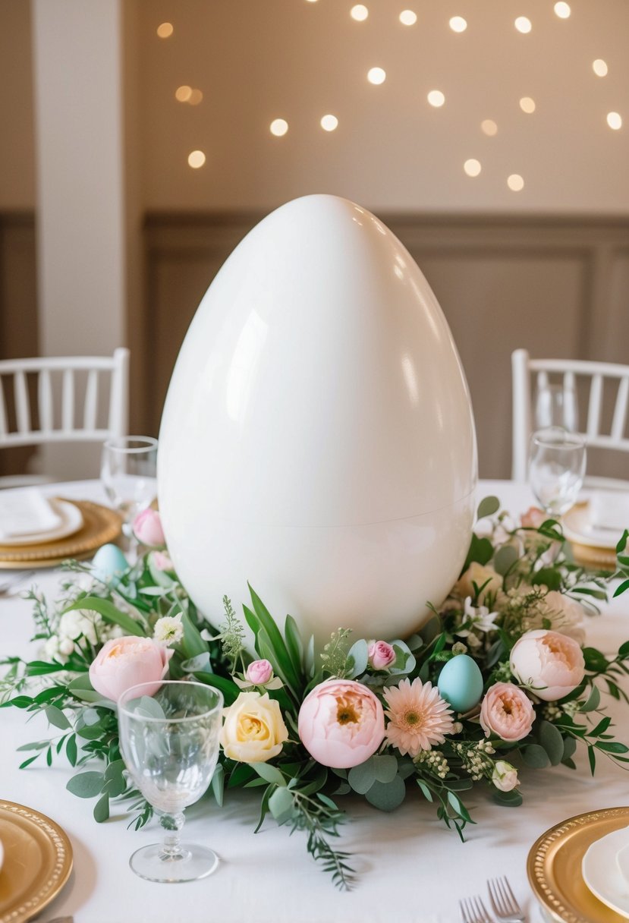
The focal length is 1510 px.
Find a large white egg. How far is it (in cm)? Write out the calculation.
Location: (320, 432)
Edge pixels: (312, 196), (324, 639)
Size in pixels = sqrt((324 - 312)^2 + (639 - 196)^2) = 443 px
Physical size: about 40.5 cm
Distance = focal length * physical size / size in pixels = 1510 * 40.5 / 443 = 138.0 cm
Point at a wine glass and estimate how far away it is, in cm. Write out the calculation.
Location: (171, 767)
Edge pixels: (170, 680), (174, 880)
Size in pixels = sqrt((174 - 170)^2 + (880 - 680)^2) = 200 px
Physical size: about 15.9 cm
Distance = focal length * physical size / size in pixels = 1510 * 15.9 / 200 = 120.0 cm
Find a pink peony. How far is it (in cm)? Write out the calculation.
Location: (341, 722)
Edge pixels: (337, 679), (345, 768)
Size in pixels = sqrt((345 - 337)^2 + (768 - 679)^2) = 89 px
Physical size: about 7.4 cm
Distance = focal length * physical size / size in pixels = 1510 * 7.4 / 89 = 125.6 cm
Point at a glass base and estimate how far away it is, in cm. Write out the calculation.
Location: (175, 865)
Edge pixels: (129, 864), (218, 862)
Size in pixels = sqrt((218 - 129)^2 + (864 - 862)^2) = 89 px
Physical size: about 7.2 cm
Distance = focal length * physical size / size in pixels = 1510 * 7.2 / 89 = 122.2 cm
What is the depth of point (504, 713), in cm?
132.0
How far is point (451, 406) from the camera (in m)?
1.42
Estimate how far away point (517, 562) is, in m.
1.58
